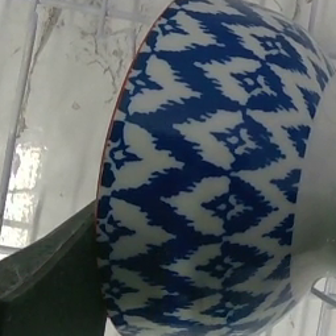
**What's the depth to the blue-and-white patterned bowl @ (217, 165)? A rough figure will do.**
It's 110 mm away.

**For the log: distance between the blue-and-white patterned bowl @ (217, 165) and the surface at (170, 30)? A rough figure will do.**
About 33 mm, straight-line.

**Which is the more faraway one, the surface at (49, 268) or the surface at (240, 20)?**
the surface at (240, 20)

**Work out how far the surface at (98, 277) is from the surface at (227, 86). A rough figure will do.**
They're about 55 mm apart.

